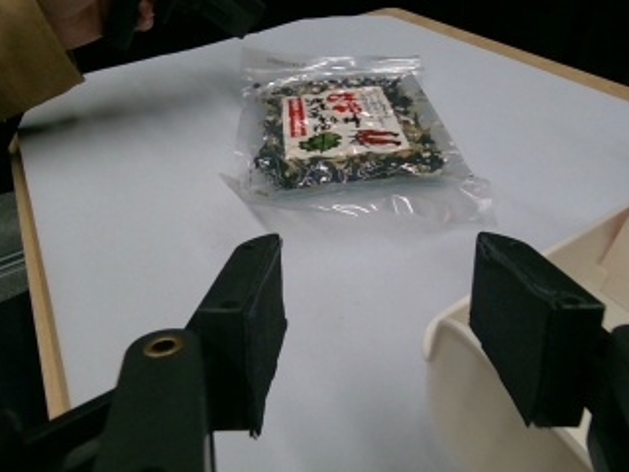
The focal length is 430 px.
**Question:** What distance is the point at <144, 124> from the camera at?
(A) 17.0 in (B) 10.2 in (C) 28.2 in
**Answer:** (A)

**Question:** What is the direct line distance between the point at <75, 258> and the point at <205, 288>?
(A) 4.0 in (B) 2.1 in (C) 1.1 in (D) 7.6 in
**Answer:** (A)

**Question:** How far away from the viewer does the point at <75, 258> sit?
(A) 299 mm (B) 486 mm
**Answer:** (A)

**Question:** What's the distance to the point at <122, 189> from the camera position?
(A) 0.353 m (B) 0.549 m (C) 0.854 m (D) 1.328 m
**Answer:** (A)

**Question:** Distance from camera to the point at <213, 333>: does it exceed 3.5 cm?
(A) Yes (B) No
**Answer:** (A)

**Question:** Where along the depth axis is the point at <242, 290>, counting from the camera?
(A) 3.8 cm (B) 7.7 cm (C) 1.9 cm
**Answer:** (B)

